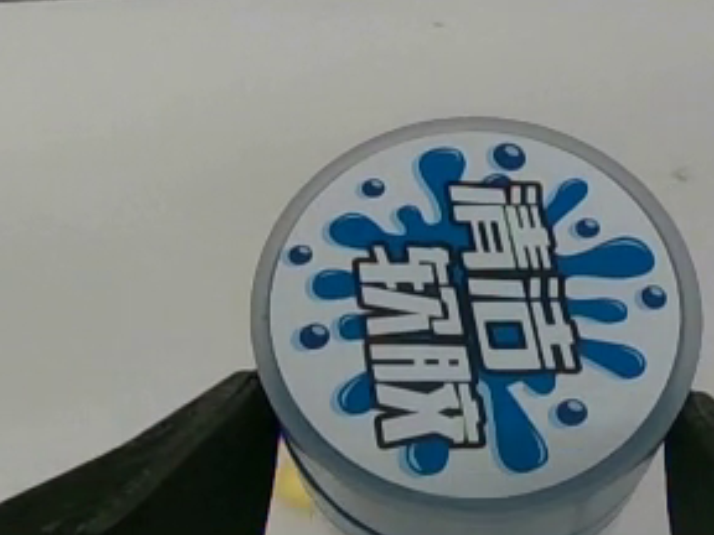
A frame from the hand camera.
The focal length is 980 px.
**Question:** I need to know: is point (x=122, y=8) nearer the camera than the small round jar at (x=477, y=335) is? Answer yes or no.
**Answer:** No

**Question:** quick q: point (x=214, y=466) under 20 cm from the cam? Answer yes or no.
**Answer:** Yes

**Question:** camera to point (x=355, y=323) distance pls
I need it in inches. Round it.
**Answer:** 5 in

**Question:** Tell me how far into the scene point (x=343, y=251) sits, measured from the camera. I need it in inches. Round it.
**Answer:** 5 in

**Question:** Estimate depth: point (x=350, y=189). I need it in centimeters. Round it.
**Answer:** 15 cm

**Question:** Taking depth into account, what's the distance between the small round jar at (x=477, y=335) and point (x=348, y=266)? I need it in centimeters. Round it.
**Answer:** 2 cm

